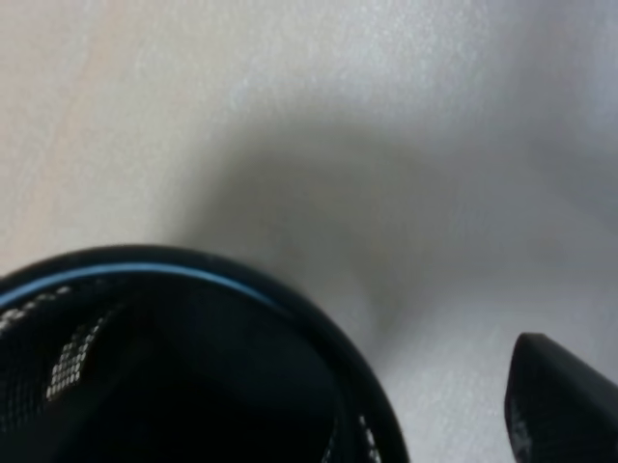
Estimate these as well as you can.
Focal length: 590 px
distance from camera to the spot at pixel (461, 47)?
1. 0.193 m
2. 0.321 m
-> 1.
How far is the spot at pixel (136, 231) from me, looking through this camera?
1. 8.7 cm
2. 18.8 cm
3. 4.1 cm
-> 2.
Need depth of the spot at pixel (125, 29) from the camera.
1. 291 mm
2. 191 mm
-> 2.
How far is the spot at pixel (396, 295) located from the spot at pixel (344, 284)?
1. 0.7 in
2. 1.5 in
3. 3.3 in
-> 1.
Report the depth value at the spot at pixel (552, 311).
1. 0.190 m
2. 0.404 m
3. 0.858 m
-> 1.
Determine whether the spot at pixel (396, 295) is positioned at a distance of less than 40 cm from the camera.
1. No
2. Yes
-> 2.
